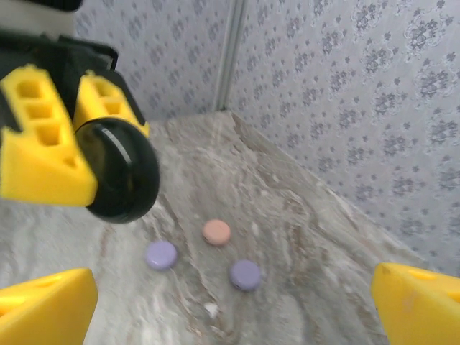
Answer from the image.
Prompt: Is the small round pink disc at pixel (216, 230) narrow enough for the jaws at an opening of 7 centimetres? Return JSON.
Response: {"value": true}

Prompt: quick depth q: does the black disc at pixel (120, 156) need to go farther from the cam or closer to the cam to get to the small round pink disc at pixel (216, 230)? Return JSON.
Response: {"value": "farther"}

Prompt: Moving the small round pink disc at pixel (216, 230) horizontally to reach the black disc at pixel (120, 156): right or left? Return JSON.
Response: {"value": "left"}

